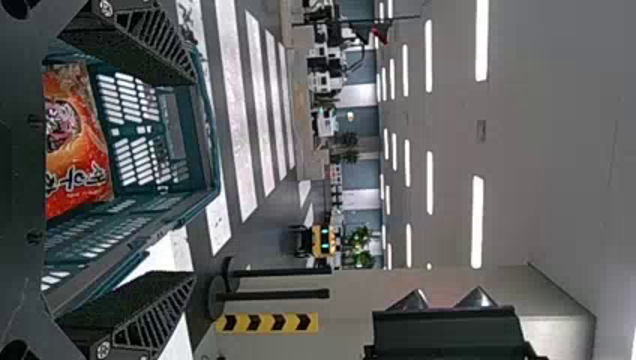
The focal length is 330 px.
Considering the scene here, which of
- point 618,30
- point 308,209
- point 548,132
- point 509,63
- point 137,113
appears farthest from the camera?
point 308,209

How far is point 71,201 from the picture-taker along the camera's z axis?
1.152 ft

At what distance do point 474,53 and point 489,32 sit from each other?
0.464 metres

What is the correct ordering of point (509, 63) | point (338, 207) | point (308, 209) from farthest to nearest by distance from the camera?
point (338, 207)
point (308, 209)
point (509, 63)

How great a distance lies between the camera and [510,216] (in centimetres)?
328.8

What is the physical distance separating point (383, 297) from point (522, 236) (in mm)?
1528

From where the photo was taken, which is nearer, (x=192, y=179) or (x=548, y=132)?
(x=192, y=179)

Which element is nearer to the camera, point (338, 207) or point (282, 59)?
point (282, 59)

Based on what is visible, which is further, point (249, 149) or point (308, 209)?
point (308, 209)

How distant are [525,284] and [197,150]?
3051mm

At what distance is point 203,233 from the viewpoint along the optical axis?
238.3cm

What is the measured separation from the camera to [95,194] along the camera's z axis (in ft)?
1.243

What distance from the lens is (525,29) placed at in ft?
9.332

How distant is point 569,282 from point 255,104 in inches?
136.93

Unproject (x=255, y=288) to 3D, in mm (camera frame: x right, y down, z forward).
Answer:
(-594, 1051, 3092)

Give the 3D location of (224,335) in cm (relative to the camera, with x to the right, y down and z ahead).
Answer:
(-73.3, 122.6, 252.8)

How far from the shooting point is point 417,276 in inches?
116.72

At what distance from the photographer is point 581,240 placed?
2297mm

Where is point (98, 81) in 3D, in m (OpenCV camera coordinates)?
(-0.295, -0.130, 0.432)

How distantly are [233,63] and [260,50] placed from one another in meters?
1.205

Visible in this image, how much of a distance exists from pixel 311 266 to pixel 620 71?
641.2cm

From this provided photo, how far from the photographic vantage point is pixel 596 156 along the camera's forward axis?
2119 mm

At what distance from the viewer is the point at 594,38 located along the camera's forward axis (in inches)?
81.99
